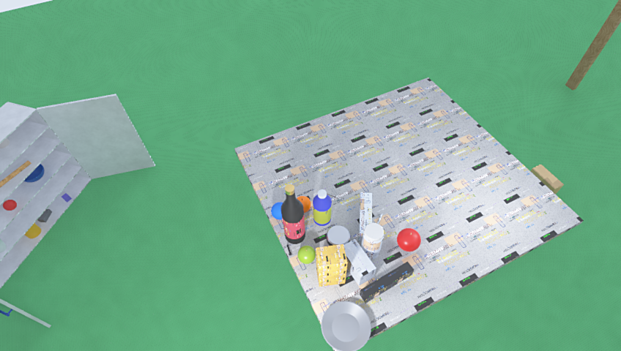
Which is farther out, the box near (x=365, y=212) or the jar near (x=372, y=240)? -> The box
Which is farther out, the can near (x=337, y=235) or the spot at pixel (x=119, y=233)? -> The spot at pixel (x=119, y=233)
How far is it from the jar near (x=372, y=240) over to the can near (x=337, y=235) in meters? -> Around 0.17 m
How far does the spot at pixel (x=168, y=223) lie from the point of view of this shot in meters? -> Around 2.47 m
At what distance from the camera does the spot at pixel (x=370, y=249) appear in meters? -> Around 1.29 m
Going by depth from the camera, is the spot at pixel (x=379, y=239) the nearer one relative to the spot at pixel (x=563, y=312)? -> Yes
Tell me how far into the scene the spot at pixel (x=578, y=321) sits, measured from the camera. Measure in meters. -> Around 2.04 m
Give the 3D distance separating the box near (x=365, y=212) and the spot at pixel (x=379, y=239). Measure in meters. -> Around 0.20 m
